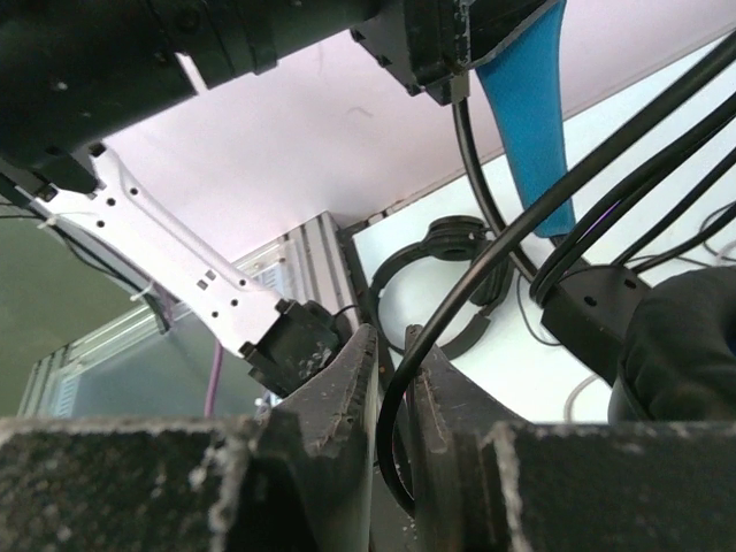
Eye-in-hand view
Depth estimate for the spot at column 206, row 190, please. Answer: Somewhere near 71.1 centimeters.
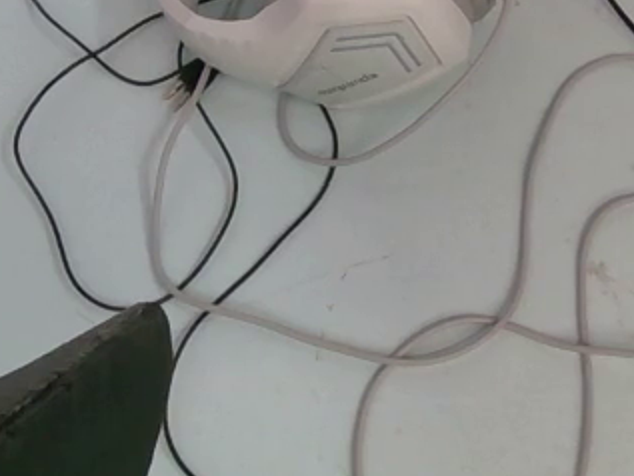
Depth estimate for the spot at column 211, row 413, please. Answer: Somewhere near 43.8 centimeters.
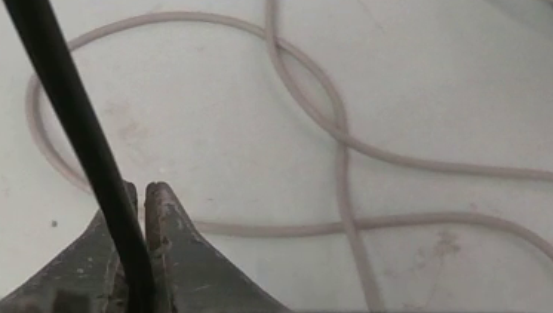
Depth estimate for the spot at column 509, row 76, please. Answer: Somewhere near 34.3 centimeters.
